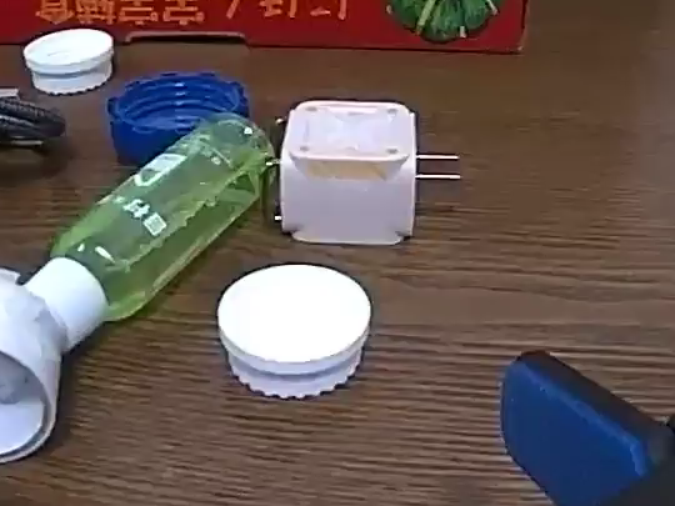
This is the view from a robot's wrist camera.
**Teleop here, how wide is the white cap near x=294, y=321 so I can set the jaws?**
roughly 3.9 cm

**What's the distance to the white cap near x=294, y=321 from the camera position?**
Maybe 24.0 cm.

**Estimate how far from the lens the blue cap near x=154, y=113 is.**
35.1 cm or so.

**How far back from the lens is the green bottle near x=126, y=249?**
Roughly 26.0 cm from the viewpoint.

